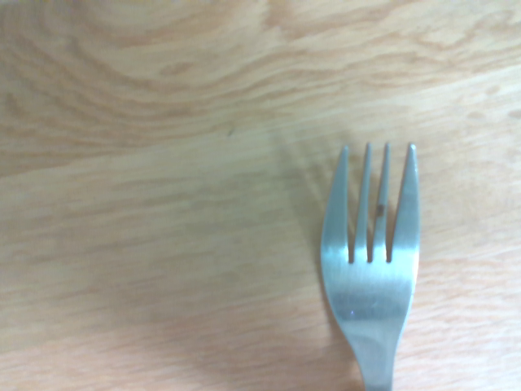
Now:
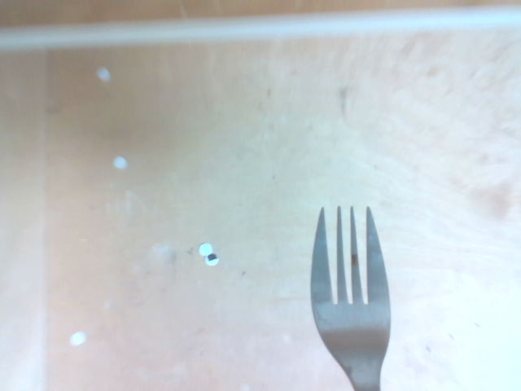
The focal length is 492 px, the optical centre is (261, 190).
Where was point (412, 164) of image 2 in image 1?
out of view
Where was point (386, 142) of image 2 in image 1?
out of view
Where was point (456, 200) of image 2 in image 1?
out of view
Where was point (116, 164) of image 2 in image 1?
out of view
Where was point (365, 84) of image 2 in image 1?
out of view
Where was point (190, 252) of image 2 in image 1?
out of view
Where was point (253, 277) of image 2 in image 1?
out of view
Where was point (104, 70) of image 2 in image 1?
out of view
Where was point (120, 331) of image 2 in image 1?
out of view
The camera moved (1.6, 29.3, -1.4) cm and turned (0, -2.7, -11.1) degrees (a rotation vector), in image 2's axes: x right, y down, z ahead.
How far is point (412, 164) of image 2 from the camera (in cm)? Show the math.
Same point in image 1: out of view, so can't triangulate
Estimated depth ≈ 34.0 cm
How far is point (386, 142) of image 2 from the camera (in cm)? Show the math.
Same point in image 1: out of view, so can't triangulate
Estimated depth ≈ 33.9 cm
